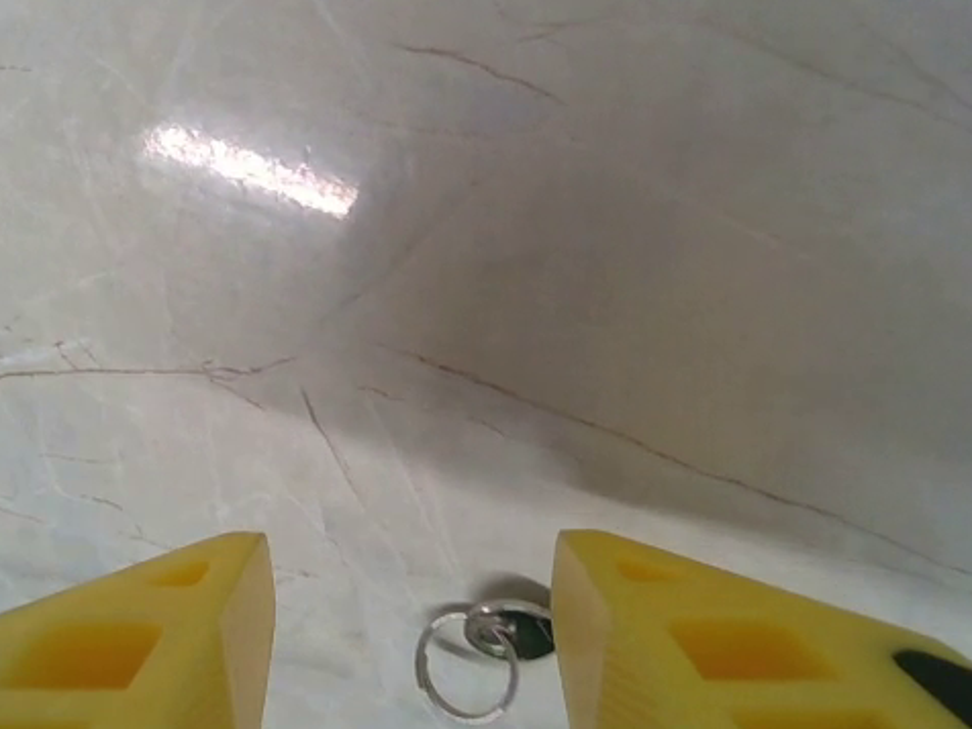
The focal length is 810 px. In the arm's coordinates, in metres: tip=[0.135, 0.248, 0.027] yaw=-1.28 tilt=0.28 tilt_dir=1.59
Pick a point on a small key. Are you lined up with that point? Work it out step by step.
Small key: at (523, 632)
Going straight down, the gripper lands at: (447, 473)
Offset right in the image ≈ 0.012 m
Offset up in the image ≈ -0.027 m
Image right, in the arm's axes = (cos(yaw), sin(yaw)) = (cos(-1.28), sin(-1.28)) = (0.287, -0.958)
Image up, in the arm's axes = (-sin(yaw), cos(yaw)) = (0.958, 0.287)
Move = offset right × image right + offset up × image up = 0.012 × (0.287, -0.958) + (-0.027) × (0.958, 0.287) = (-0.022, -0.019) m
New position = tip + move = (0.135, 0.248) + (-0.022, -0.019) = (0.113, 0.229) m
Length of the move = √((-0.022)² + (-0.019)²) = 0.029 m
Lined up (within 0.02 m)? 0.029 ≥ 0.02, so no
